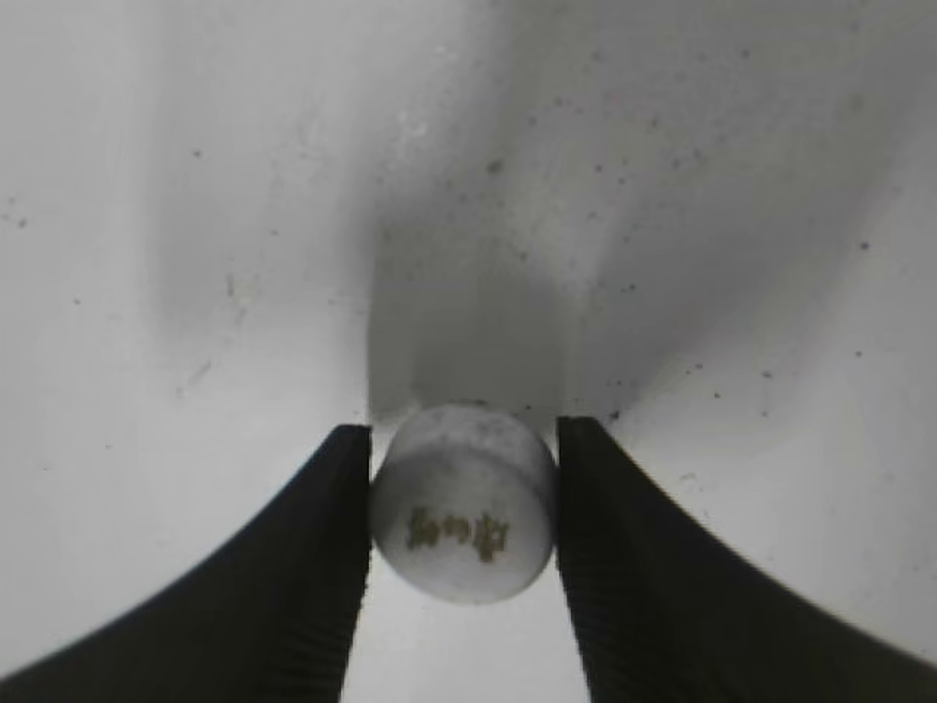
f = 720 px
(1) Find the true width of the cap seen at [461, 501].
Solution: 2.8 centimeters.
